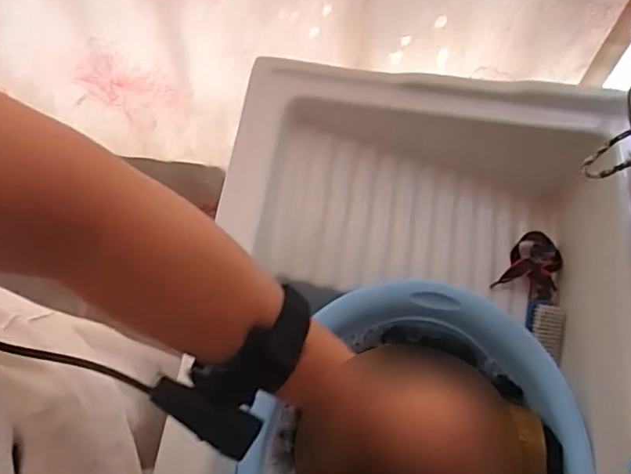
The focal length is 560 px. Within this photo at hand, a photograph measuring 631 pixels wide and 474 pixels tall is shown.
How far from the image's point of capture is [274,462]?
0.60m

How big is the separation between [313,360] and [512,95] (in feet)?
1.49

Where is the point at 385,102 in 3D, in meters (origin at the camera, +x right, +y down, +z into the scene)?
(0.084, -0.160, 0.660)

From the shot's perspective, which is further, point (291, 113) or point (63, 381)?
point (291, 113)

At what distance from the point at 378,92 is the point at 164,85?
371 mm

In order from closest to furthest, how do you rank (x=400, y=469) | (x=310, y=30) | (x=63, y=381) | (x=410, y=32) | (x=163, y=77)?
(x=63, y=381) < (x=400, y=469) < (x=410, y=32) < (x=310, y=30) < (x=163, y=77)

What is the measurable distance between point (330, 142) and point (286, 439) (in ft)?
1.14

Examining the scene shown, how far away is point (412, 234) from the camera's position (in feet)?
2.28

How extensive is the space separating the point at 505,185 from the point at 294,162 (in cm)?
27.3

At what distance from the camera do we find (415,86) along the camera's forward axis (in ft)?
2.15

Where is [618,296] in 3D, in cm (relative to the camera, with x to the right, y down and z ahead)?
(34.6, 6.7, 63.0)

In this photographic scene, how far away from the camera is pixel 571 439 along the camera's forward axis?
0.58 meters

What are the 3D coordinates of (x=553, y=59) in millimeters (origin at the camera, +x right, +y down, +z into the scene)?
(292, -218, 675)

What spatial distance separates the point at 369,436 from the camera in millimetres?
596

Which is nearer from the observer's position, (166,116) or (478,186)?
(478,186)

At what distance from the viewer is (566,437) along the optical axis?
57.9cm

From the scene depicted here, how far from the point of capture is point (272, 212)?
71.0cm

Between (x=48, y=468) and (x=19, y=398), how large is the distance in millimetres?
46

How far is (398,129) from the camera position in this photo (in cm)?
66.5

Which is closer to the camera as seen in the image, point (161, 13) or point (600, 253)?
point (600, 253)

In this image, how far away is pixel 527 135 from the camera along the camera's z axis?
0.65 meters

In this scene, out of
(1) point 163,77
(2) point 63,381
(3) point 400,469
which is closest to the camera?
(2) point 63,381

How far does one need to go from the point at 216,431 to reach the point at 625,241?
0.52 metres
